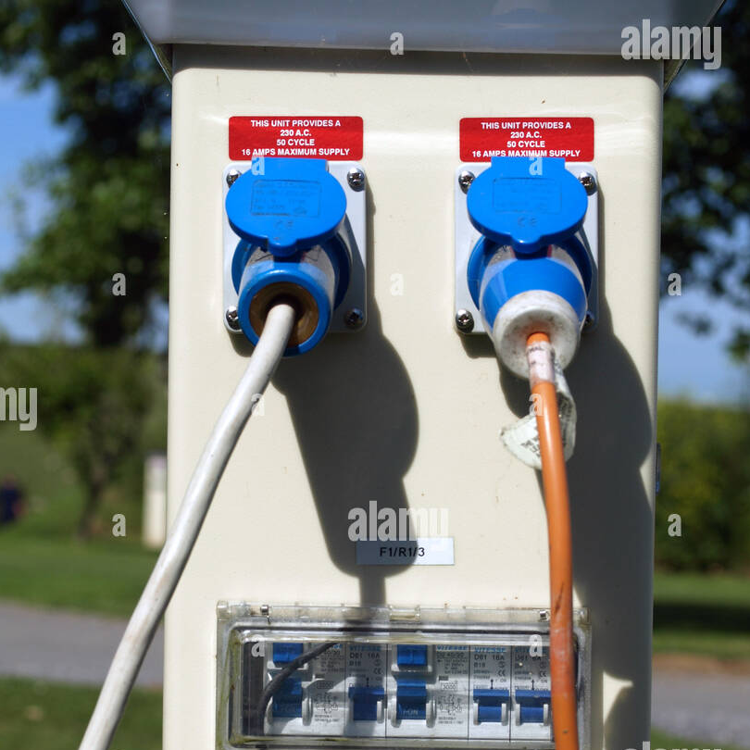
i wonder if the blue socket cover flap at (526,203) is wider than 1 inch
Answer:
Yes.
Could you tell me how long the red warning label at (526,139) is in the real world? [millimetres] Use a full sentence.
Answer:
The longest measurement of the red warning label at (526,139) is around 58 millimetres.
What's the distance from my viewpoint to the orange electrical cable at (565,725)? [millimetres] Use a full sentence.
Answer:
The orange electrical cable at (565,725) lies at roughly 771 millimetres from the camera.
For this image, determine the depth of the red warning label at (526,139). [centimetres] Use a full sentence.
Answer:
The range from the camera to the red warning label at (526,139) is 85.2 centimetres.
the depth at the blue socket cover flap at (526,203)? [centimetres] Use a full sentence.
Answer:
The blue socket cover flap at (526,203) is at a depth of 81.7 centimetres.
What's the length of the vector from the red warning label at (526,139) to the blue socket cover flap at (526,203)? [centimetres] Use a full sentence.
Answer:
As the crow flies, the red warning label at (526,139) to the blue socket cover flap at (526,203) is 4.9 centimetres.
